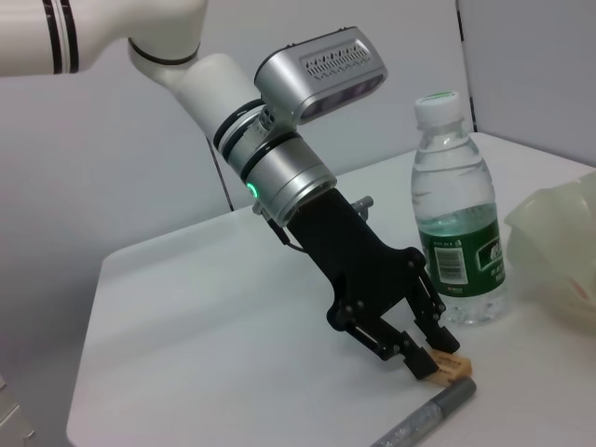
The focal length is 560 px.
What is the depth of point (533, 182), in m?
0.662
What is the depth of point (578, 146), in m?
0.682
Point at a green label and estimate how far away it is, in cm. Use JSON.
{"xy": [467, 267], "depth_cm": 42.1}
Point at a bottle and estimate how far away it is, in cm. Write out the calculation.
Pixel: (453, 204)
Edge pixels: (433, 94), (478, 323)
Size in the image = sqrt((478 - 433)**2 + (323 - 94)**2) = 233 px
True size ~ 18.0 cm
Distance from the camera = focal length * true size / size in the image = 560 * 18.0 / 233 = 43.3 cm
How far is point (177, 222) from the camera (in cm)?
84.7
